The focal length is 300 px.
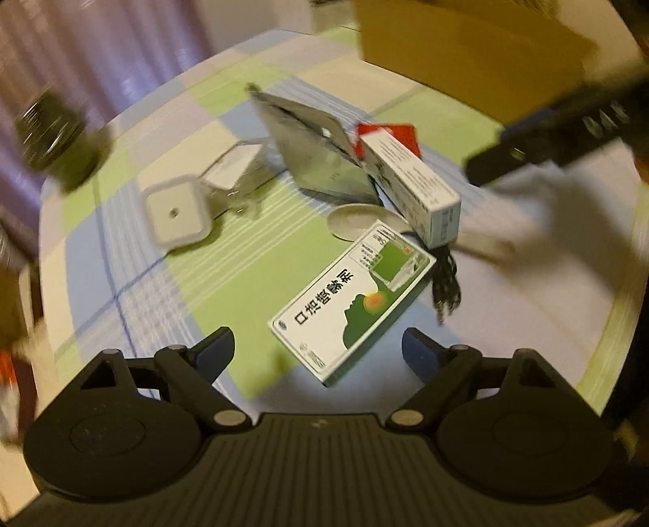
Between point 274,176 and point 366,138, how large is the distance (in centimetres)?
10.6

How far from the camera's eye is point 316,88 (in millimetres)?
394

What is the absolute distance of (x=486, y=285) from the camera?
21.7 centimetres

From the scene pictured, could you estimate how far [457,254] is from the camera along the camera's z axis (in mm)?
234

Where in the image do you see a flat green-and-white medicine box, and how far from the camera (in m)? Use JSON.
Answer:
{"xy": [353, 300], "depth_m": 0.196}

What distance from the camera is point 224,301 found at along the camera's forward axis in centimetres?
24.7

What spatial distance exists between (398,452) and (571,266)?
26.9 centimetres

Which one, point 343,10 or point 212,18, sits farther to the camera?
point 212,18

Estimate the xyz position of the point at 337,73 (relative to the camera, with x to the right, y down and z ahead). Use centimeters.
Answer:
(2.9, -29.0, 41.1)

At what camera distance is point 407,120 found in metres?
0.330

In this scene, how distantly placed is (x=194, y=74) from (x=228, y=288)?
1.693 ft

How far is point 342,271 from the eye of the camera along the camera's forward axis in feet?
0.682

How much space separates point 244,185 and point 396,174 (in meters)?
0.139

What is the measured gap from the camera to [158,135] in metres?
0.405

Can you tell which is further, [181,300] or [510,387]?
[181,300]

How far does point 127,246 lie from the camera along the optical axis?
0.298 m

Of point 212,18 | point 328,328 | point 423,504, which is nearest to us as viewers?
point 423,504

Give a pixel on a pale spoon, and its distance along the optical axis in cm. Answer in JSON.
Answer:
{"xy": [357, 221], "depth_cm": 25.2}

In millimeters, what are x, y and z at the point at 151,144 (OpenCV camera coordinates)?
(-260, -177, 395)
